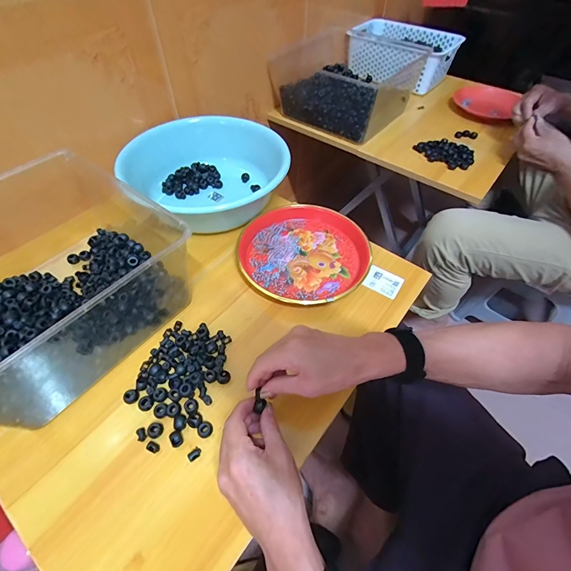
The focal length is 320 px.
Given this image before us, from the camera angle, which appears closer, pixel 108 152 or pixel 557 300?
pixel 108 152

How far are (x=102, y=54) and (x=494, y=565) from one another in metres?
0.850

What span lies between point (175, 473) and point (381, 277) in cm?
40.1

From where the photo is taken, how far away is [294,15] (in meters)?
0.786

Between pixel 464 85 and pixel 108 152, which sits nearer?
pixel 108 152

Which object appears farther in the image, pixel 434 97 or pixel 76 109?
pixel 434 97

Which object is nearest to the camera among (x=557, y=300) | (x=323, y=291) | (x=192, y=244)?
(x=323, y=291)

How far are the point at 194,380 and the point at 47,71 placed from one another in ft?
1.644

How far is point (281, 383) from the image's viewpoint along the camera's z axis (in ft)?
1.175

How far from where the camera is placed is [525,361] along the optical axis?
34.2cm

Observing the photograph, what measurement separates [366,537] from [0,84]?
0.963m

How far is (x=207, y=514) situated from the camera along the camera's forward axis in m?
0.346

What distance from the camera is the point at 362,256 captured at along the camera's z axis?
1.806ft

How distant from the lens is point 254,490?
0.300 meters

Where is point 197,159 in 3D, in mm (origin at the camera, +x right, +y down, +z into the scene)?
(-188, -269, 685)

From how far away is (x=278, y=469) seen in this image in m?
0.314

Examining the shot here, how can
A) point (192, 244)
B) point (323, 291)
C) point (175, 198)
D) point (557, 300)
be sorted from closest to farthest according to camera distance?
1. point (323, 291)
2. point (192, 244)
3. point (175, 198)
4. point (557, 300)

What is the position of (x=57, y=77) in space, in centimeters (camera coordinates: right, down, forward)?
(-34.5, -31.6, 48.8)

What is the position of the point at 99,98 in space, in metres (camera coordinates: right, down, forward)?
(-0.314, -0.316, 0.544)

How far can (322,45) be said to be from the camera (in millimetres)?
873

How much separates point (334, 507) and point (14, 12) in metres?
0.948

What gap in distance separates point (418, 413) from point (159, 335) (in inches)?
16.88

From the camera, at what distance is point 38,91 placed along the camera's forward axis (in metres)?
0.478
